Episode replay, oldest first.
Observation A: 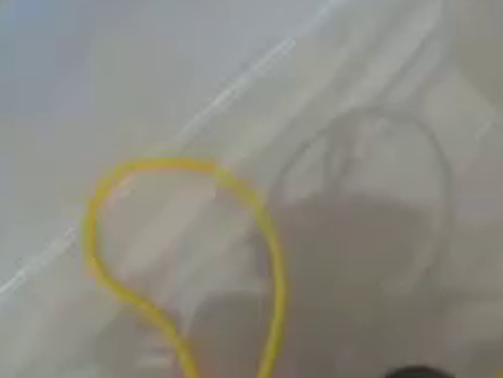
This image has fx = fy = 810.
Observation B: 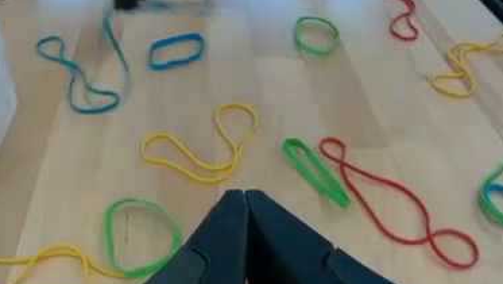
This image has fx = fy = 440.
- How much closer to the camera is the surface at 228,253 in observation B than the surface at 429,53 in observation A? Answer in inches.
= 4.1
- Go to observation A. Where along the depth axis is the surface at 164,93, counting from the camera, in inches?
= 7.0
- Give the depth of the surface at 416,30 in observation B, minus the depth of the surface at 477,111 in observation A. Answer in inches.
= 12.7
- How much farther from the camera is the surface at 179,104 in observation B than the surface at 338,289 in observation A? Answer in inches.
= 8.5
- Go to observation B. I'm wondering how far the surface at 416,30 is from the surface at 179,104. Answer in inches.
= 11.0
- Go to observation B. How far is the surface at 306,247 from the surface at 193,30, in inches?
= 16.9
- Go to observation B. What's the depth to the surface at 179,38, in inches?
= 18.1
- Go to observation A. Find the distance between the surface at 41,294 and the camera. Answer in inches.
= 7.0
